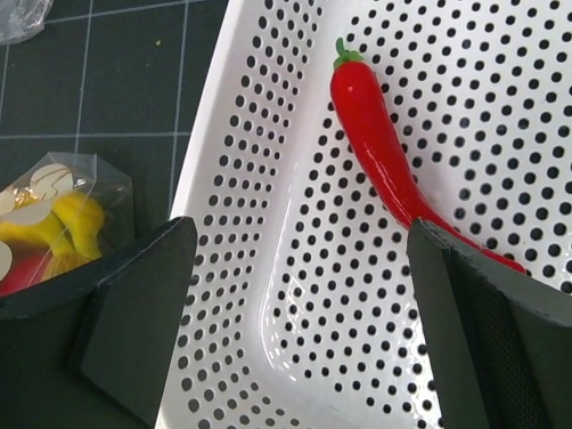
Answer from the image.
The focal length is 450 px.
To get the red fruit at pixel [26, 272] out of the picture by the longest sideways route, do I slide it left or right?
right
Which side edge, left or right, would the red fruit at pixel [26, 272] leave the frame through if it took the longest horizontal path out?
right
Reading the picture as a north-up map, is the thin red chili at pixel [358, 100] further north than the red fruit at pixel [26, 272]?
yes
